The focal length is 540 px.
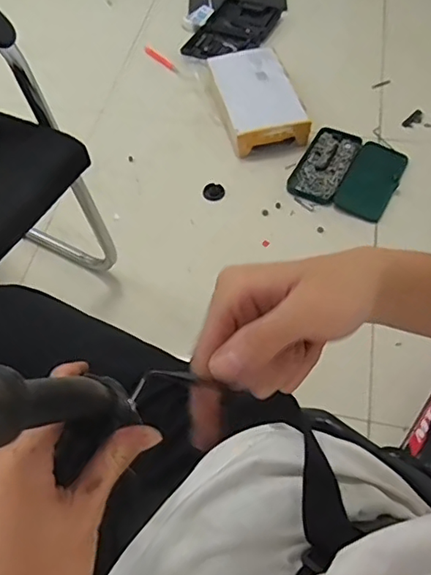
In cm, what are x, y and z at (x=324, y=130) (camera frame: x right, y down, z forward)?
(28.9, -42.1, 146.9)

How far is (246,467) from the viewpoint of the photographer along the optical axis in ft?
1.457

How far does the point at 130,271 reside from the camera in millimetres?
1269

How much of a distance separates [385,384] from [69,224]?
2.702 ft

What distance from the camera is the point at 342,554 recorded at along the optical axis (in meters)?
0.322

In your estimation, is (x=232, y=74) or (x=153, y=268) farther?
(x=232, y=74)

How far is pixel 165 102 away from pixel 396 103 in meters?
0.657

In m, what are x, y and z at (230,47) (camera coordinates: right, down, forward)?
(0.047, -0.760, 1.705)

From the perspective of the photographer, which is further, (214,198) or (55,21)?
(55,21)

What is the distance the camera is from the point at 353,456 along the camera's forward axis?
460 millimetres

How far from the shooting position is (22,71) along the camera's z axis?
79.4 cm

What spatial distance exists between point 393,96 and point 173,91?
629 millimetres

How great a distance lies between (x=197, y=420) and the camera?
28.1cm

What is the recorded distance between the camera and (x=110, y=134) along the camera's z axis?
4.924 feet

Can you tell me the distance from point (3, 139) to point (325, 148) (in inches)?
34.98

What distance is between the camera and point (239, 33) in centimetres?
174.7

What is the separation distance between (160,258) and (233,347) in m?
1.031

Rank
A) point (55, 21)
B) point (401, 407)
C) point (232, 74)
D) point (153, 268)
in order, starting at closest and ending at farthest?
1. point (401, 407)
2. point (153, 268)
3. point (232, 74)
4. point (55, 21)

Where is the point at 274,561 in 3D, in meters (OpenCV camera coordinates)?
(0.038, 0.180, 0.367)

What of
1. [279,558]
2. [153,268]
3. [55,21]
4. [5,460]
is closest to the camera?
[5,460]

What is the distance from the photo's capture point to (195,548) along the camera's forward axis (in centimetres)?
39.3

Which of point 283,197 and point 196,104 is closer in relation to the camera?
point 283,197

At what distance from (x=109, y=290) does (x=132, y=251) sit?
113 mm
